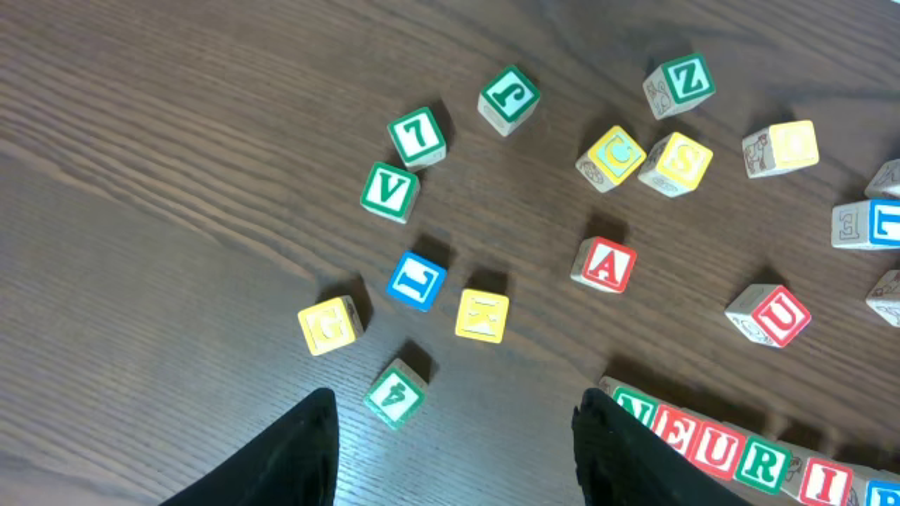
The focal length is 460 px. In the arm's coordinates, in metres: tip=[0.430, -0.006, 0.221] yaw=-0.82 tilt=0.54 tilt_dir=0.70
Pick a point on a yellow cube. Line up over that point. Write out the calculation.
Yellow cube: pixel (480, 318)
Where the gripper would land: (441, 326)
Offset right in the picture ≈ 0.024 m
Offset up in the picture ≈ 0.008 m
Picture right, in the arm's axes = (cos(yaw), sin(yaw)) = (cos(-0.82), sin(-0.82)) = (0.682, -0.731)
Picture up, in the arm's axes = (-sin(yaw), cos(yaw)) = (0.731, 0.682)
Move = offset right × picture right + offset up × picture up = 0.024 × (0.682, -0.731) + 0.008 × (0.731, 0.682) = (0.022, -0.012) m
New position = tip + move = (0.430, -0.006) + (0.022, -0.012) = (0.452, -0.018) m
Length of the move = √(0.022² + (-0.012)²) = 0.025 m
Lined up already (within 0.02 m)? 0.025 ≥ 0.02, so no
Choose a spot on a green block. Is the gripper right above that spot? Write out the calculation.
Green block: pixel (764, 465)
Where the gripper would land: (441, 326)
Offset right in the picture ≈ 0.206 m
Offset up in the picture ≈ -0.084 m
Picture right, in the arm's axes = (cos(yaw), sin(yaw)) = (cos(-0.82), sin(-0.82)) = (0.682, -0.731)
Picture up, in the arm's axes = (-sin(yaw), cos(yaw)) = (0.731, 0.682)
Move = offset right × picture right + offset up × picture up = 0.206 × (0.682, -0.731) + (-0.084) × (0.731, 0.682) = (0.079, -0.208) m
New position = tip + move = (0.430, -0.006) + (0.079, -0.208) = (0.509, -0.214) m
Length of the move = √(0.079² + (-0.208)²) = 0.222 m
Lined up (within 0.02 m)? 0.222 ≥ 0.02, so no
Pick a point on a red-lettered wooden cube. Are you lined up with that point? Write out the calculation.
Red-lettered wooden cube: pixel (605, 260)
Where the gripper would land: (441, 326)
Offset right in the picture ≈ 0.105 m
Offset up in the picture ≈ 0.046 m
Picture right, in the arm's axes = (cos(yaw), sin(yaw)) = (cos(-0.82), sin(-0.82)) = (0.682, -0.731)
Picture up, in the arm's axes = (-sin(yaw), cos(yaw)) = (0.731, 0.682)
Move = offset right × picture right + offset up × picture up = 0.105 × (0.682, -0.731) + 0.046 × (0.731, 0.682) = (0.105, -0.045) m
New position = tip + move = (0.430, -0.006) + (0.105, -0.045) = (0.535, -0.051) m
Length of the move = √(0.105² + (-0.045)²) = 0.114 m
Lined up (within 0.02 m)? 0.114 ≥ 0.02, so no
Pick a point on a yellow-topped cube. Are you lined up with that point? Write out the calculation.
Yellow-topped cube: pixel (613, 156)
Where the gripper would land: (441, 326)
Offset right in the picture ≈ 0.111 m
Offset up in the picture ≈ 0.114 m
Picture right, in the arm's axes = (cos(yaw), sin(yaw)) = (cos(-0.82), sin(-0.82)) = (0.682, -0.731)
Picture up, in the arm's axes = (-sin(yaw), cos(yaw)) = (0.731, 0.682)
Move = offset right × picture right + offset up × picture up = 0.111 × (0.682, -0.731) + 0.114 × (0.731, 0.682) = (0.159, -0.003) m
New position = tip + move = (0.430, -0.006) + (0.159, -0.003) = (0.589, -0.009) m
Length of the move = √(0.159² + (-0.003)²) = 0.159 m
Lined up (within 0.02 m)? 0.159 ≥ 0.02, so no
